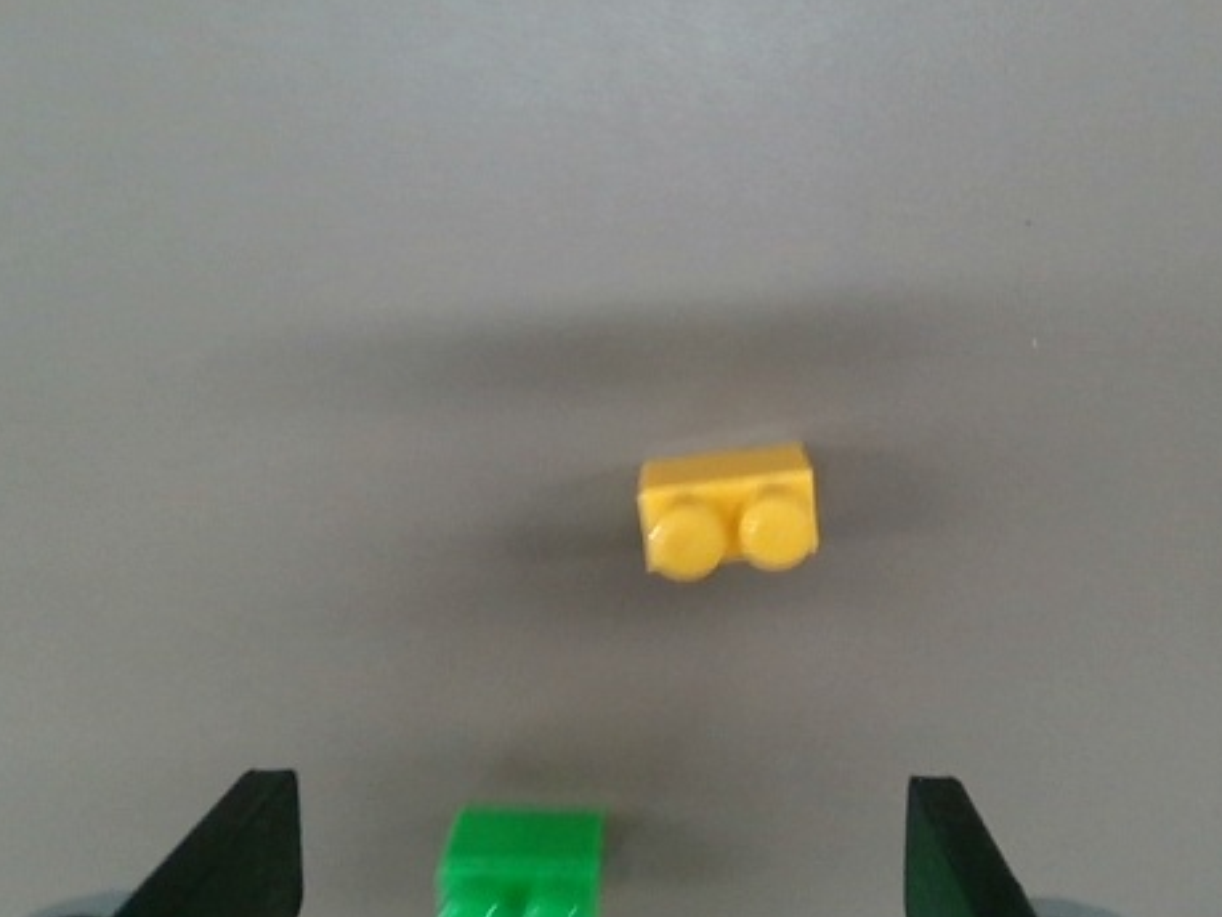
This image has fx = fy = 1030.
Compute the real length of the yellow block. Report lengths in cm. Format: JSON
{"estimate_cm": 6.2}

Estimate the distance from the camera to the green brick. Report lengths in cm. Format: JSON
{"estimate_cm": 40.9}

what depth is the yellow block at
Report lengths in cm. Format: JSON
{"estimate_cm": 37.0}

